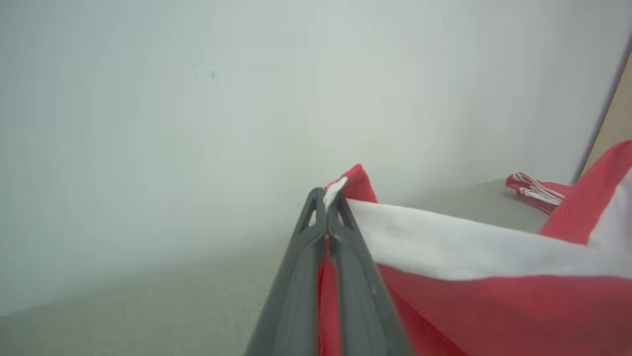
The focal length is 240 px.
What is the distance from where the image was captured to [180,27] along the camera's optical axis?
0.36 m

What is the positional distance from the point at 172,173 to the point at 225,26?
26.6cm

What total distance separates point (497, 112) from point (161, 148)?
0.87 meters

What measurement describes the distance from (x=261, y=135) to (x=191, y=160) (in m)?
0.14

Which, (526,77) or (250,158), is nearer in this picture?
(250,158)

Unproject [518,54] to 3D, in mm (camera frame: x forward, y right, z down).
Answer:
(645, 581, -379)

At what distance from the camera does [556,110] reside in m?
0.81

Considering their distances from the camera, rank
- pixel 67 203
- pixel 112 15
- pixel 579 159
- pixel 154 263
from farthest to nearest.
pixel 579 159
pixel 154 263
pixel 67 203
pixel 112 15

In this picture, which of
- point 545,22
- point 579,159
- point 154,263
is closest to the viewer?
point 154,263

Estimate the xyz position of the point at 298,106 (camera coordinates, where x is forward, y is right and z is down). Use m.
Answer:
(0.470, -0.031, -0.160)

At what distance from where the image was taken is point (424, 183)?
0.68 metres

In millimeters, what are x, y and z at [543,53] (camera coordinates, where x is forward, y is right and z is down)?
(683, 702, -412)

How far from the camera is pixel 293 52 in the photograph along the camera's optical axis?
0.43 m

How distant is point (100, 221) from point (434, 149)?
0.76 meters

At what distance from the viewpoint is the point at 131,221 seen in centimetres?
42.8

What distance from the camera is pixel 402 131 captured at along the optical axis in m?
0.58

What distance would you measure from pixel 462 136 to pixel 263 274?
0.66m

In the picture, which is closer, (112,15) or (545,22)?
(112,15)

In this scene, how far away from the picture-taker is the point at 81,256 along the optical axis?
0.41 m

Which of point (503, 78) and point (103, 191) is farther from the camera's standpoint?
point (503, 78)

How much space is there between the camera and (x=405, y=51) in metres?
0.52

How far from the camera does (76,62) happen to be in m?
0.33

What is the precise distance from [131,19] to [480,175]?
0.94 m
